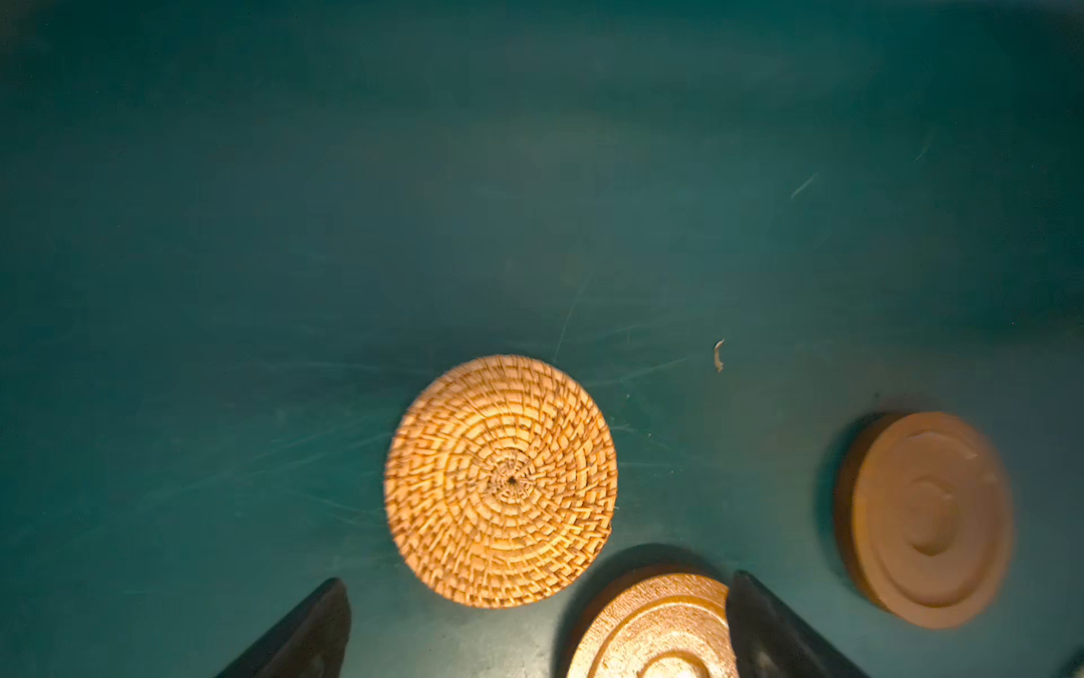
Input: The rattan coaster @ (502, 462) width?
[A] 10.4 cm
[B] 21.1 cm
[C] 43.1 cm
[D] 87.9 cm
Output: A
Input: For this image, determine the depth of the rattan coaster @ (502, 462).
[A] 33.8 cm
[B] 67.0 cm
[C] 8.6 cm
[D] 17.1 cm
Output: D
